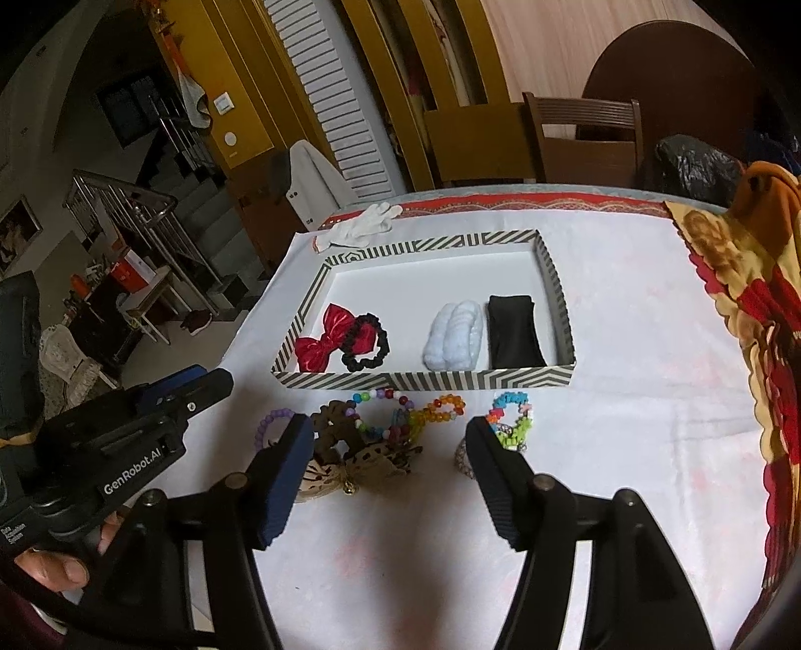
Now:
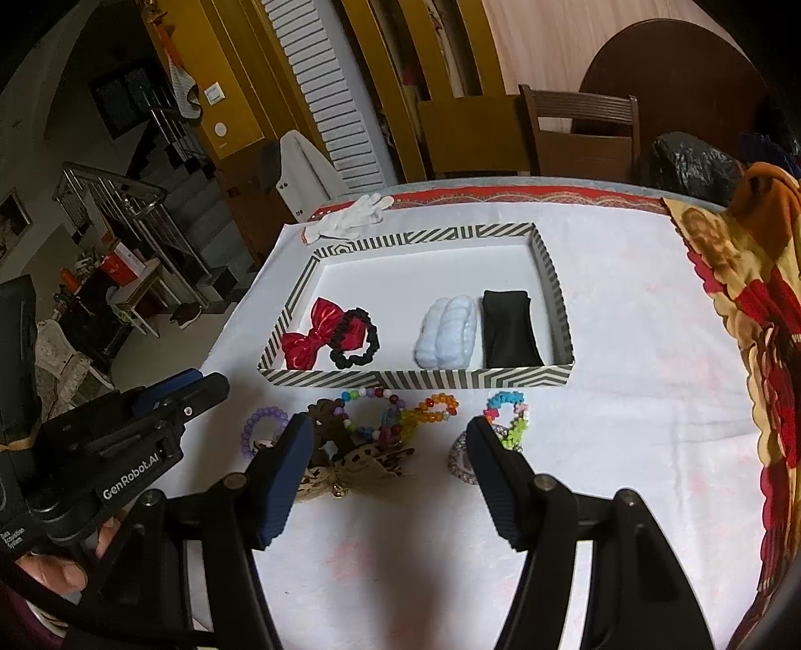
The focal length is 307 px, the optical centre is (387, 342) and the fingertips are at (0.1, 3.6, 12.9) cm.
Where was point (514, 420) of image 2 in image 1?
[518, 419]
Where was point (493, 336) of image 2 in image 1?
[498, 339]
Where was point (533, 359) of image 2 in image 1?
[536, 360]
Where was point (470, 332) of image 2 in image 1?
[476, 336]
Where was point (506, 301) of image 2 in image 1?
[511, 305]
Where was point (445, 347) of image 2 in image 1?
[452, 350]
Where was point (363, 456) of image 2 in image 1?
[373, 454]
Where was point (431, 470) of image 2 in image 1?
[438, 468]
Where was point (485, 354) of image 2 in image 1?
[491, 356]
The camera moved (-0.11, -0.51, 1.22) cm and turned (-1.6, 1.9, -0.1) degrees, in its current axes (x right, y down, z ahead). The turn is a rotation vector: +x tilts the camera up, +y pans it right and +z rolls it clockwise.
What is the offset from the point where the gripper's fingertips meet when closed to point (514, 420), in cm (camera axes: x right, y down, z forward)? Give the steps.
Same point in image 1: (518, 419)
Lens distortion: too large to triangulate
Depth by eye ~ 24.7 cm
Right of the camera ~ 11.2 cm
Down from the camera ~ 6.8 cm
From the fingertips = (right, down, depth) - fingertips = (11.2, 6.8, 24.7) - (0.1, 3.6, 12.9) = (11.1, 3.2, 11.8) cm
If I closed now, would that point be between the fingertips? no
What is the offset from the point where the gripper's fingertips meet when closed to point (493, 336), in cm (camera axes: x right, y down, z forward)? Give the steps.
Same point in image 1: (498, 339)
Lens distortion: small
Corrected for the turn = (498, 339) rotated by (1.6, -1.9, 0.1) degrees = (487, 331)
Parallax in x = 487 - 493 = -6 px, too small to triangulate
Depth by eye ~ 28.1 cm
Right of the camera ~ 10.1 cm
Down from the camera ~ -0.5 cm
From the fingertips = (right, down, depth) - fingertips = (10.1, -0.5, 28.1) - (0.1, 3.6, 12.9) = (10.0, -4.1, 15.2) cm
If I closed now, would that point be between the fingertips? no
